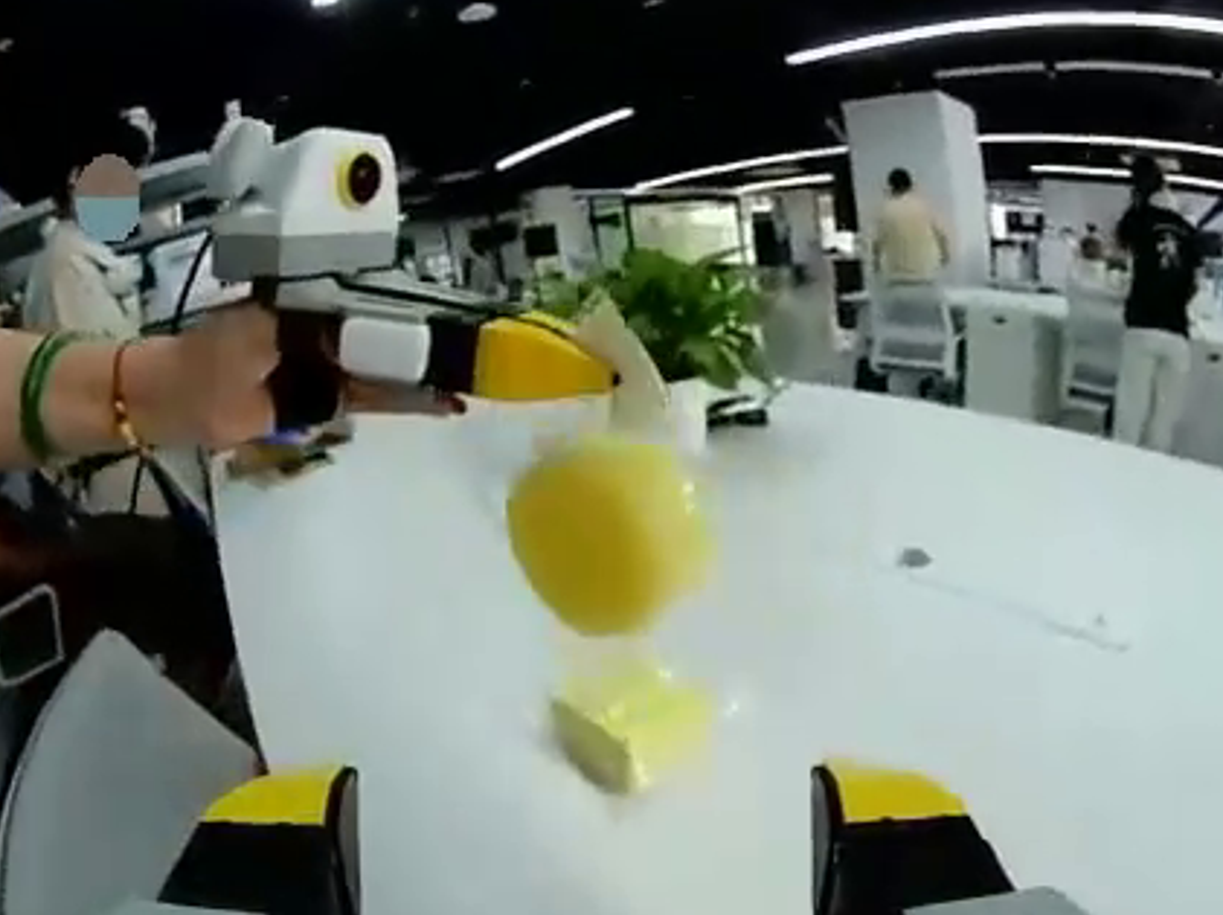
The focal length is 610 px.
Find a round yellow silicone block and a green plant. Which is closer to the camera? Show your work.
Round yellow silicone block: at (608, 527), depth ≈ 21.8 cm
Green plant: at (689, 312), depth ≈ 81.8 cm
Depths: 21.8 < 81.8
Closer to the camera: round yellow silicone block
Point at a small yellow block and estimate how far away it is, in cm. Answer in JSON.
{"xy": [626, 718], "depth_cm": 37.8}
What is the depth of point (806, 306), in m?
5.357
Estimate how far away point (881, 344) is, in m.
3.127
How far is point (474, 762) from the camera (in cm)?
41.2
